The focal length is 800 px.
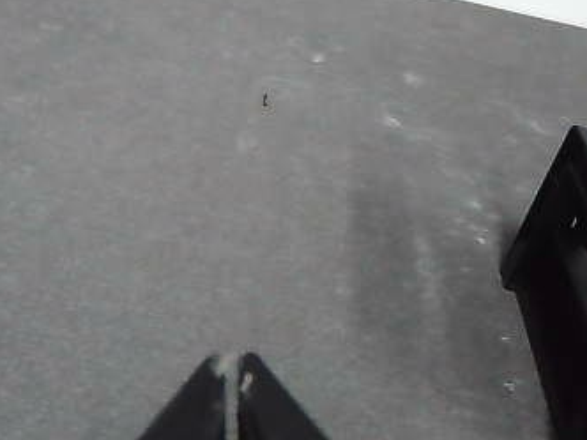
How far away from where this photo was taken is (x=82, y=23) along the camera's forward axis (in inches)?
19.58

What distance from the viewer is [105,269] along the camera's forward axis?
1.030ft

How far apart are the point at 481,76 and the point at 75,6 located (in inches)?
11.24

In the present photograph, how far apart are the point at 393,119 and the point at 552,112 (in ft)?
0.42

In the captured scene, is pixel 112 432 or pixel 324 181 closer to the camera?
pixel 112 432

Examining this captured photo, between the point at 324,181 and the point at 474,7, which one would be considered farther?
the point at 474,7

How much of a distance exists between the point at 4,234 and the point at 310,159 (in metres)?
0.17

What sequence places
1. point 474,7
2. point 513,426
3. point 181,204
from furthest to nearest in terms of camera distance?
1. point 474,7
2. point 181,204
3. point 513,426

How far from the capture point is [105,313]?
0.29 metres

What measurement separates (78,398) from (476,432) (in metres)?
0.14

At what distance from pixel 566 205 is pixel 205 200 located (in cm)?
15.4

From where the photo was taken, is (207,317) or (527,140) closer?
(207,317)

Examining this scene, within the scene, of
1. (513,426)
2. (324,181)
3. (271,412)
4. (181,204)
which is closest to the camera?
(271,412)

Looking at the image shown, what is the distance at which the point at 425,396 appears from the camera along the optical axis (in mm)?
300

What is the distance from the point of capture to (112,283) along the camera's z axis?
0.31 meters

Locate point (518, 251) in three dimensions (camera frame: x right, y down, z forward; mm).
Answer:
(100, 14, 367)

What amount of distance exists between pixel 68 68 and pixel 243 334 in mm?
220

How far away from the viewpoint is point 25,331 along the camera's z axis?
10.93 inches

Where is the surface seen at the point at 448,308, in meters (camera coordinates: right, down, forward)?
(0.065, 0.037, 0.347)

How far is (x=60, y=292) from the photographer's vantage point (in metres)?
0.30

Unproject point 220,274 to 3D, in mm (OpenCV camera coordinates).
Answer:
(-30, 22, 328)

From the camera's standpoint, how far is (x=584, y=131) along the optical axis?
331 mm

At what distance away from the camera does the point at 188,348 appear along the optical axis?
290 mm
